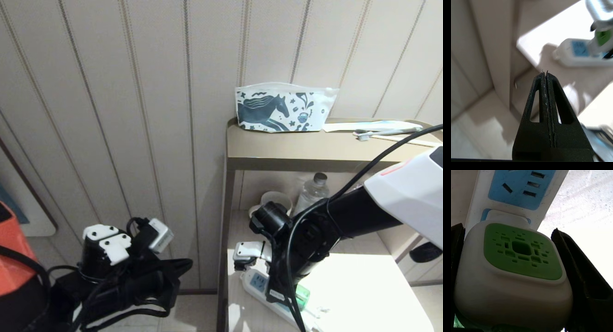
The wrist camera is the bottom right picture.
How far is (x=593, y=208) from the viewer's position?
195 mm

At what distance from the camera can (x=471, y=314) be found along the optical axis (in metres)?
0.073

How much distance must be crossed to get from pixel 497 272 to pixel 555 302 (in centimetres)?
2.5

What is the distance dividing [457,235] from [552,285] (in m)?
0.060

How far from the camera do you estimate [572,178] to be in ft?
0.573

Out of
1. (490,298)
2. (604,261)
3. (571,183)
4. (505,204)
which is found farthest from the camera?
(604,261)

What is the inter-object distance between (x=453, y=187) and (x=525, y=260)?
0.107 meters

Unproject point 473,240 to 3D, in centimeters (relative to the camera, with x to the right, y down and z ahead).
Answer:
(-2.7, -0.5, 8.8)

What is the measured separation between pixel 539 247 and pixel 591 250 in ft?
0.458

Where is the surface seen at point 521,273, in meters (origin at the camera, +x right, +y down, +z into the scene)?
(-0.004, 0.009, 0.080)

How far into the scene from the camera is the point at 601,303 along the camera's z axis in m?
0.081

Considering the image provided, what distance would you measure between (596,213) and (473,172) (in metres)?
0.119

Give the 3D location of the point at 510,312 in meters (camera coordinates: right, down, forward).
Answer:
(-0.008, 0.023, 0.074)

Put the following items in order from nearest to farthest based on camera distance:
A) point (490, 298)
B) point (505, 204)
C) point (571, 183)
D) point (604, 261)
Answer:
point (490, 298), point (505, 204), point (571, 183), point (604, 261)

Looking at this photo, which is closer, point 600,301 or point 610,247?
point 600,301

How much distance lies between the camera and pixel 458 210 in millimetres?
167

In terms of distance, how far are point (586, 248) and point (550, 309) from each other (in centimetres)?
15.5

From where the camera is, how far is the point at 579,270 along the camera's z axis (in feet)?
0.319

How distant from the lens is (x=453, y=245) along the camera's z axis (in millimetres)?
100

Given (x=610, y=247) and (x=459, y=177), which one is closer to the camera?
(x=459, y=177)

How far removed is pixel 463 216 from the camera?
17.1 centimetres

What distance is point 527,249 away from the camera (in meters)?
0.096

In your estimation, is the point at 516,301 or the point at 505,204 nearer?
the point at 516,301
